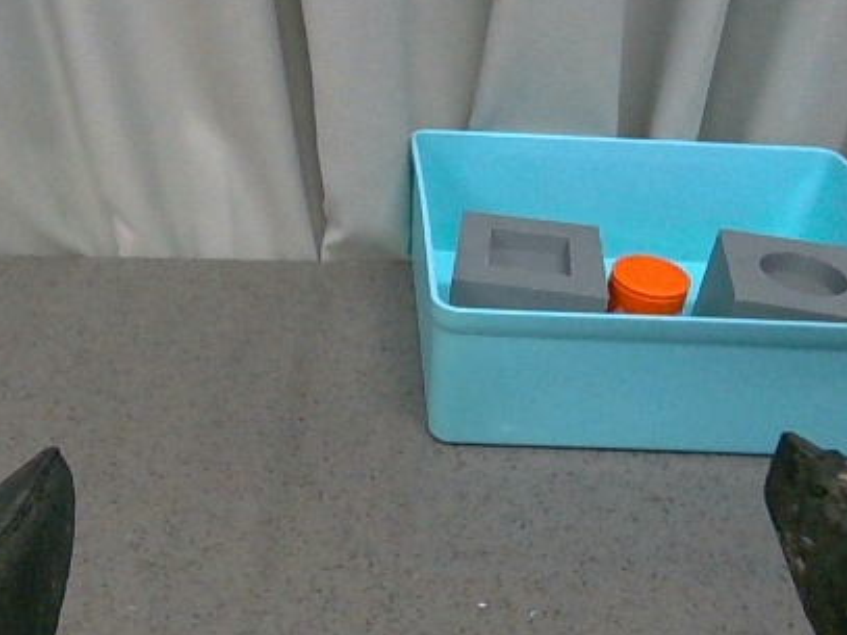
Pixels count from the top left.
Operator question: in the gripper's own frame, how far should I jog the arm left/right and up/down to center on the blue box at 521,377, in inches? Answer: Right by 4 in, then down by 7 in
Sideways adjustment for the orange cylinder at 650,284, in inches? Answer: Right by 7 in
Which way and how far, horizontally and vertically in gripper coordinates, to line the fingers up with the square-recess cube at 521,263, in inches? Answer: Right by 4 in, then down by 6 in
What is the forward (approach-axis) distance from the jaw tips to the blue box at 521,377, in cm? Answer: Roughly 30 cm
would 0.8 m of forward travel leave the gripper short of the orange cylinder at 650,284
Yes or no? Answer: No
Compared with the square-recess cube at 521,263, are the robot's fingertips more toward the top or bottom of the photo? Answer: Bottom
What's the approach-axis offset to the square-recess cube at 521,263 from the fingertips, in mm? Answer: Roughly 382 mm
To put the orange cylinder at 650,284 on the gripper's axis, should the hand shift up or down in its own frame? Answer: Down
